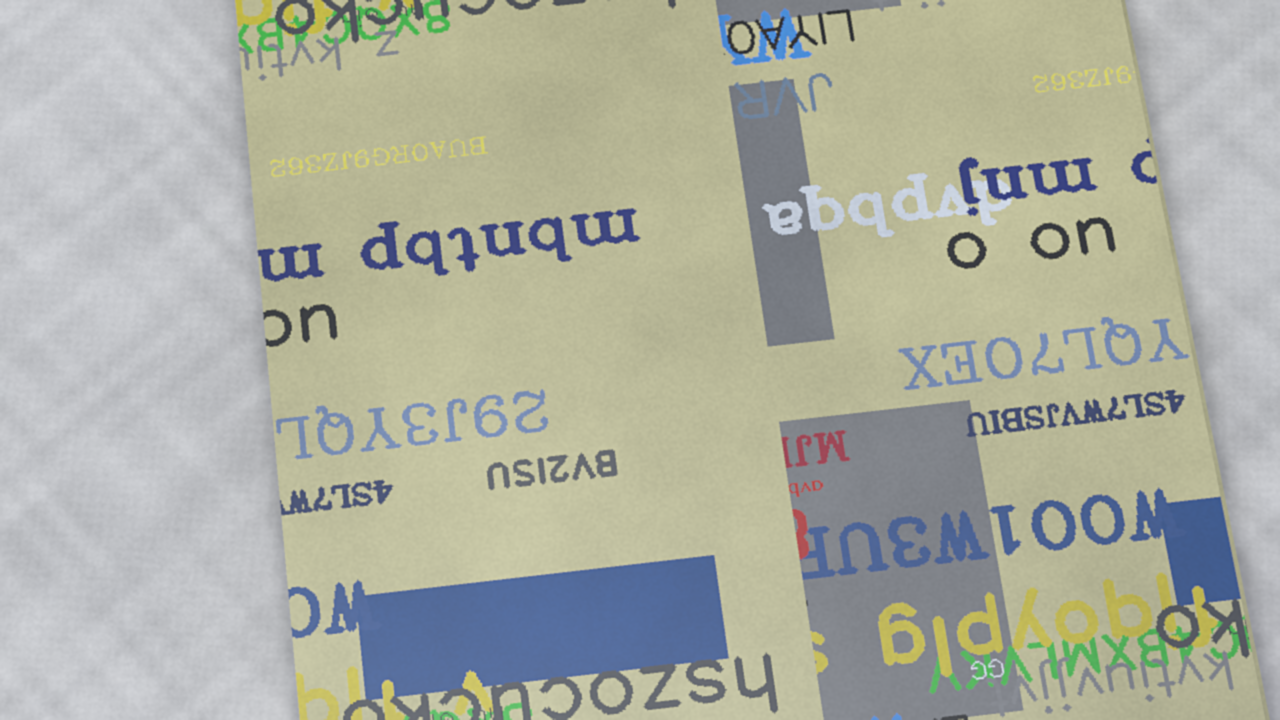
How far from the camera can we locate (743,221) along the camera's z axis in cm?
76.6

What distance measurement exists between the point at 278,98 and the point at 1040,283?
0.149m

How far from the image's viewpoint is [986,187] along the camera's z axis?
30.25 inches

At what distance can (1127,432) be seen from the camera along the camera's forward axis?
2.447ft

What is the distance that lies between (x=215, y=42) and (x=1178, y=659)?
22.8 centimetres

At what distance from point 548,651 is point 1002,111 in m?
0.139

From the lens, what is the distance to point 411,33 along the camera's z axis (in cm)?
78.4

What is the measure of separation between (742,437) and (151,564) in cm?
11.2

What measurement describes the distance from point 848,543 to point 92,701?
141 mm

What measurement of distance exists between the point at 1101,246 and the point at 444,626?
0.143 metres

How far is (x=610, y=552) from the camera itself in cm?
73.6

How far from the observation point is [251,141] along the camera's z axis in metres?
0.774

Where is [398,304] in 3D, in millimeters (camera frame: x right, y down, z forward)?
(-45, -10, 759)

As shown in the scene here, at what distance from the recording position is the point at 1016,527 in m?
0.738

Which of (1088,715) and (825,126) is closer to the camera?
(1088,715)

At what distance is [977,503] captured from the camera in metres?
0.740

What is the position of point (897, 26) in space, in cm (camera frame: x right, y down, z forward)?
(5.0, -6.4, 78.4)

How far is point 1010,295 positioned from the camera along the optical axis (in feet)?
2.488

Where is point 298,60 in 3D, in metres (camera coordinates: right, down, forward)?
(-0.066, -0.057, 0.782)

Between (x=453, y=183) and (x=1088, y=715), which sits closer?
(x=1088, y=715)
